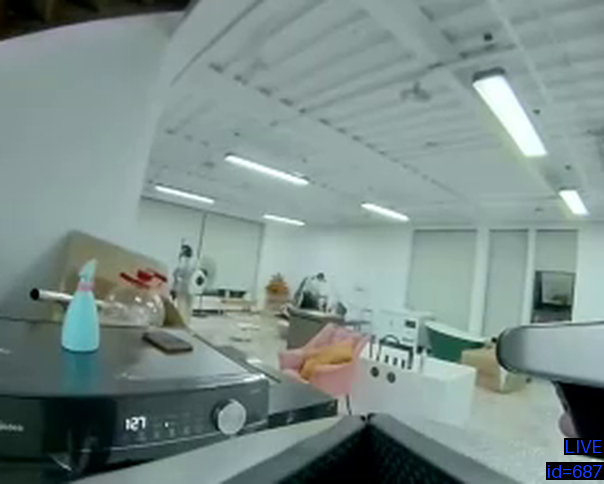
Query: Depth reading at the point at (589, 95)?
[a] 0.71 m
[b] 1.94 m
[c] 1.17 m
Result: b
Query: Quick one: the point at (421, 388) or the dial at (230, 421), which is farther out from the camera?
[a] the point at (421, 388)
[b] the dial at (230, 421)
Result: a
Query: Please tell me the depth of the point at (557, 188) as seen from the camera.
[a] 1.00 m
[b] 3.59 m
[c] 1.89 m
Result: b
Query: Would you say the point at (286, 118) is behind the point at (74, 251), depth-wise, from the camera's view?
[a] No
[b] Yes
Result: b
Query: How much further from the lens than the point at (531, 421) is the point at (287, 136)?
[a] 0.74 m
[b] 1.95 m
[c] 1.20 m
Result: c
